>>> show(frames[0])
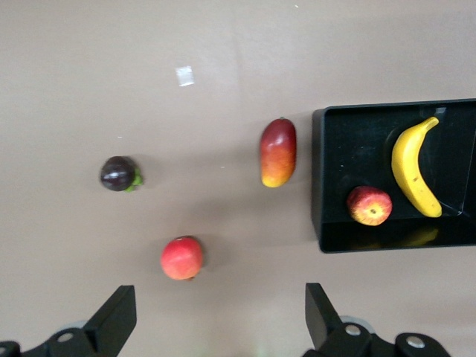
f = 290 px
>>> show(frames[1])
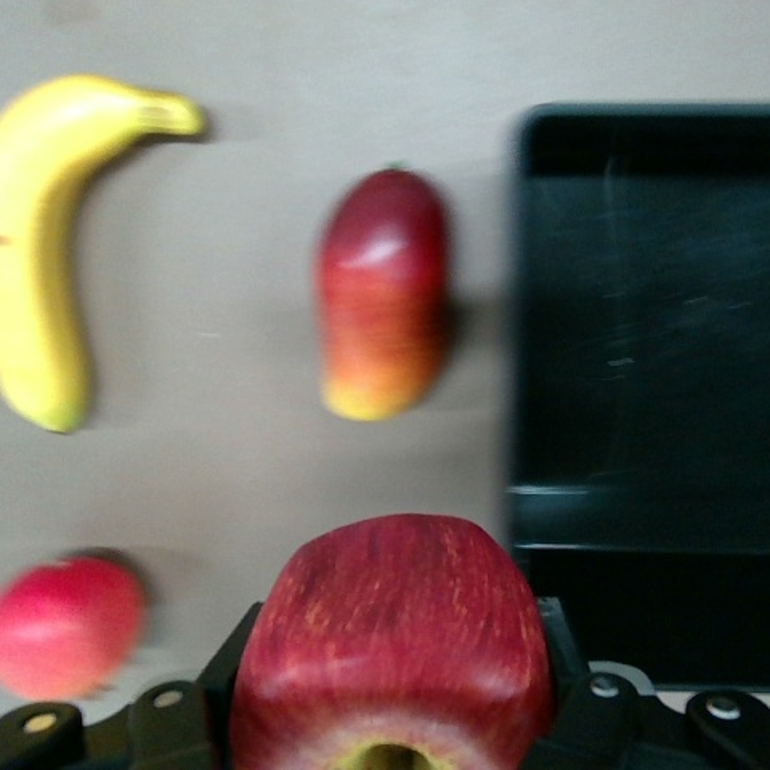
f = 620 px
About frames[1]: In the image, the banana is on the left.
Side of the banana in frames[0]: right.
